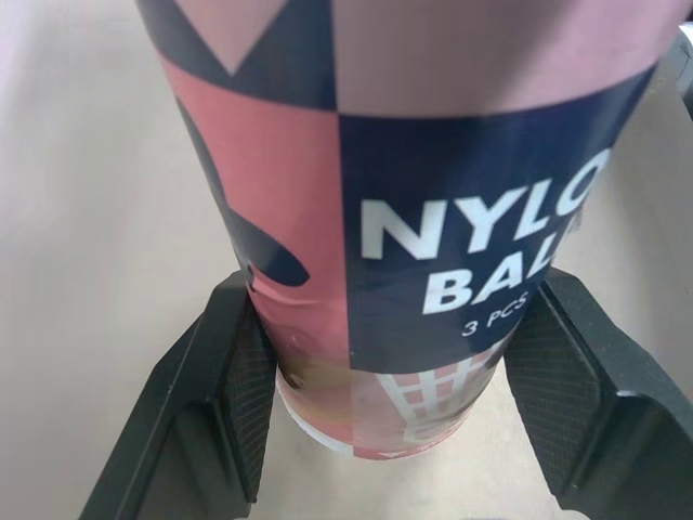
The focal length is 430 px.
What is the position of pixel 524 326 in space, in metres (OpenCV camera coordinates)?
(0.031, 0.012, 0.074)

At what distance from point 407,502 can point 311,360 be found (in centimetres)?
6.5

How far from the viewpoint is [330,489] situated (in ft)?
0.35

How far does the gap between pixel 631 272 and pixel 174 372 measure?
0.14 meters

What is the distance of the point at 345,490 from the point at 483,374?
0.183 ft

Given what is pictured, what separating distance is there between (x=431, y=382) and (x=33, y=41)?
0.22 meters

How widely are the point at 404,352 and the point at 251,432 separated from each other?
28 millimetres

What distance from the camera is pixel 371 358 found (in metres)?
0.06

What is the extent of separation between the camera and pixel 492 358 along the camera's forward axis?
7.1 cm

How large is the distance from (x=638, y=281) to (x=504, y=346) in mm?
97

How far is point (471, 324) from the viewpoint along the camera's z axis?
0.191 feet

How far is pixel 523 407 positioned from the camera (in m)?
0.07

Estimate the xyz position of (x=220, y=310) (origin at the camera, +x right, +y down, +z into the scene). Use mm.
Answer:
(-21, 8, 69)

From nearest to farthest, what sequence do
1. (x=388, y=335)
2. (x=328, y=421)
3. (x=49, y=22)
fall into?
(x=388, y=335)
(x=328, y=421)
(x=49, y=22)

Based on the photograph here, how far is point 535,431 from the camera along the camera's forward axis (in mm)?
72

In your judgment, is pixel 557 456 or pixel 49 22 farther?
pixel 49 22

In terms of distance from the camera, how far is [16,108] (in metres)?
0.17

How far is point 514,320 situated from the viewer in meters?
0.07

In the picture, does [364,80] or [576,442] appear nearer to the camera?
[364,80]

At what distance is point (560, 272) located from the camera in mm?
72

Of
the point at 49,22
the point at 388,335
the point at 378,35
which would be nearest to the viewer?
the point at 378,35

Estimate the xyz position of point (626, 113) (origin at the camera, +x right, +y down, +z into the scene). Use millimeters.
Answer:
(33, -17, 49)

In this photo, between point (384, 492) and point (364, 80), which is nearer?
point (364, 80)
